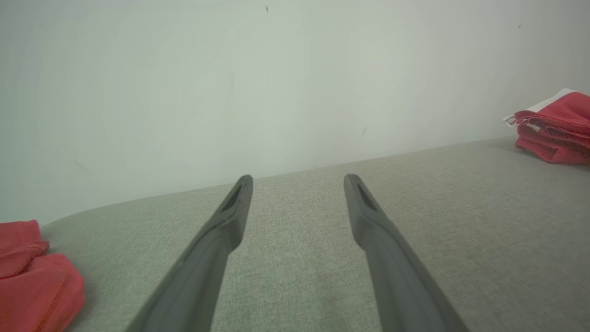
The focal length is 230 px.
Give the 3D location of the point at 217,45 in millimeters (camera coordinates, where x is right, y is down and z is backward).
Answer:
(-138, -232, -394)

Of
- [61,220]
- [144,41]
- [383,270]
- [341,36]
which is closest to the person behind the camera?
[383,270]

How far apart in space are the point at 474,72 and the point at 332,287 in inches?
24.55

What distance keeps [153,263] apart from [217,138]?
1.001 ft

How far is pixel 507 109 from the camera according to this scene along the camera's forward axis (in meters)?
0.569

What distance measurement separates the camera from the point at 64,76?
368 mm

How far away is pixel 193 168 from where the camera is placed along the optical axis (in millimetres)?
472

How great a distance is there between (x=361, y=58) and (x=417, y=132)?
0.756 ft

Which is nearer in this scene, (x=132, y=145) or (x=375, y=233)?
(x=375, y=233)

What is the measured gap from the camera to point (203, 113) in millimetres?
435

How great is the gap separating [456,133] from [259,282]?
62.7 cm

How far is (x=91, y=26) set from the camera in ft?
1.146

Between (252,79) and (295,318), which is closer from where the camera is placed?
(295,318)

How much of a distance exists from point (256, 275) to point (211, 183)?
0.359 m

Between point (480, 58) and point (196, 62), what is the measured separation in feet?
2.042

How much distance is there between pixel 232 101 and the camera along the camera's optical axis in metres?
0.436

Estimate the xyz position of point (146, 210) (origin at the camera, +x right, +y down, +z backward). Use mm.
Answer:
(-195, 47, -290)

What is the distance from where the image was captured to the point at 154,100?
1.342 feet

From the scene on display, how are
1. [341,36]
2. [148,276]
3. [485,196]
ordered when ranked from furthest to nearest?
[341,36], [485,196], [148,276]

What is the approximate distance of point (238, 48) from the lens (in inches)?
15.86

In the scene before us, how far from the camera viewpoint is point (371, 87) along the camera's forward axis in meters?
0.478

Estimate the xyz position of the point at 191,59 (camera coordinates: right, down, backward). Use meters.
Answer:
(-0.184, -0.207, -0.395)
